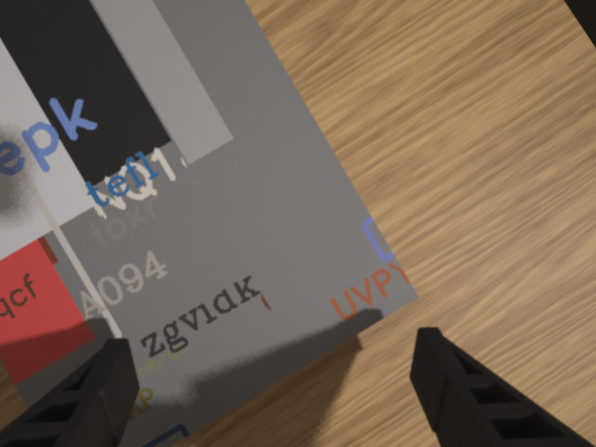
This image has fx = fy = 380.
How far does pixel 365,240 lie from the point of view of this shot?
120 millimeters

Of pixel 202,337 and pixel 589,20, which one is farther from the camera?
Pixel 589,20

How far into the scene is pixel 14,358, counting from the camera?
113 millimeters

